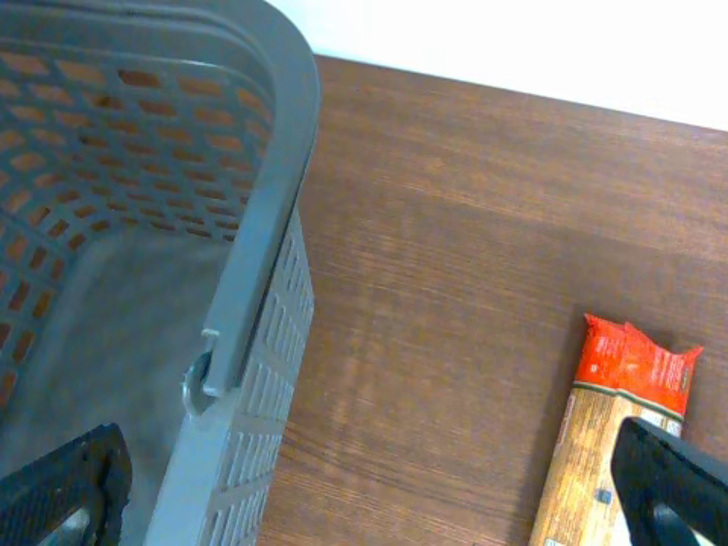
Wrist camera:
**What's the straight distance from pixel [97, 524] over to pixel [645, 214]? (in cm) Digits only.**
51

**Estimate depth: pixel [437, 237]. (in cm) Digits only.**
48

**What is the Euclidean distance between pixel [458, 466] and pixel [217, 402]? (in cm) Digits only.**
29

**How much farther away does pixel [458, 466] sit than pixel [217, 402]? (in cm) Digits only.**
24

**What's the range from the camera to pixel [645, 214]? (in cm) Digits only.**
47

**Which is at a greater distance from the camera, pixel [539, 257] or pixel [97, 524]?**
pixel [539, 257]

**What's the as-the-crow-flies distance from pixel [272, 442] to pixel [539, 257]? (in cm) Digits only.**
29

